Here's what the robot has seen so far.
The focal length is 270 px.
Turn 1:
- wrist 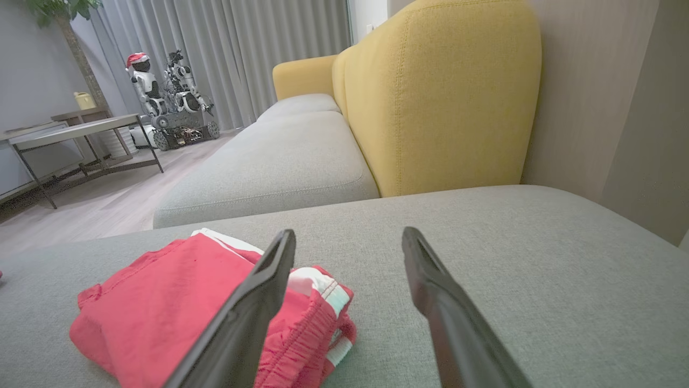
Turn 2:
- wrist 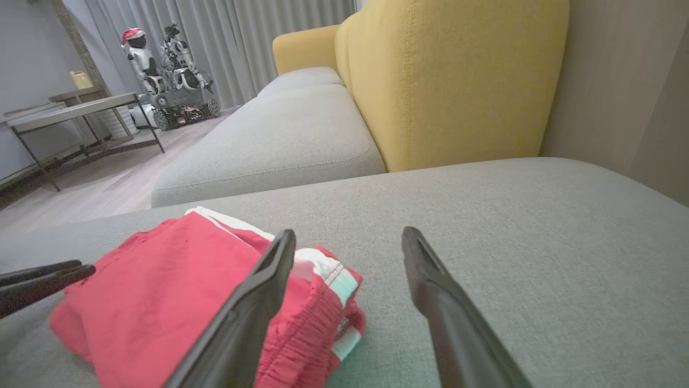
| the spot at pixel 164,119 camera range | 280 centimeters |
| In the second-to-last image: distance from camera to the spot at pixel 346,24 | 318 centimeters |
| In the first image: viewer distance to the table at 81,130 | 166 centimeters |
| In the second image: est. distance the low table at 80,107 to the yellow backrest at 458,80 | 226 centimeters |
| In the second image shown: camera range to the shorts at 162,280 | 21 centimeters |
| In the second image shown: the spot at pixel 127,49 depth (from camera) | 284 centimeters |
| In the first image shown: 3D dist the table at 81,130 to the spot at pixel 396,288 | 235 centimeters |
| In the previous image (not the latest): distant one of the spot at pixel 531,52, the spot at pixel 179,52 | the spot at pixel 179,52 |
